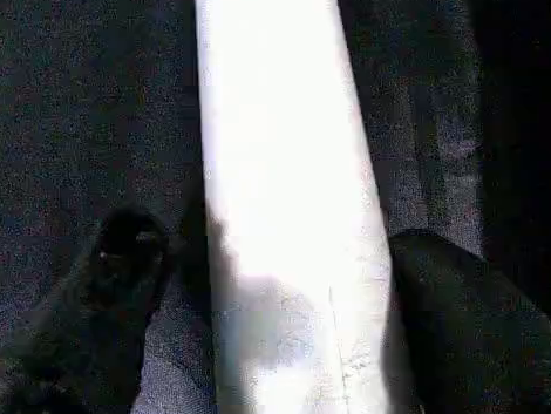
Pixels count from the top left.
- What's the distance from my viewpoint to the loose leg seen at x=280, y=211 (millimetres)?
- About 96 millimetres
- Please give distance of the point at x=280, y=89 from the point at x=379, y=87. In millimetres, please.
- About 48 millimetres
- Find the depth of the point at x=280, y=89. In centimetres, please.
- About 10.4 centimetres
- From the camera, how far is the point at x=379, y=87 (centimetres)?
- About 14.1 centimetres
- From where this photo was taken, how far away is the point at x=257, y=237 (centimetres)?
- About 9.5 centimetres
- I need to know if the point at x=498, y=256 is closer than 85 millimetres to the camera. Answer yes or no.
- No
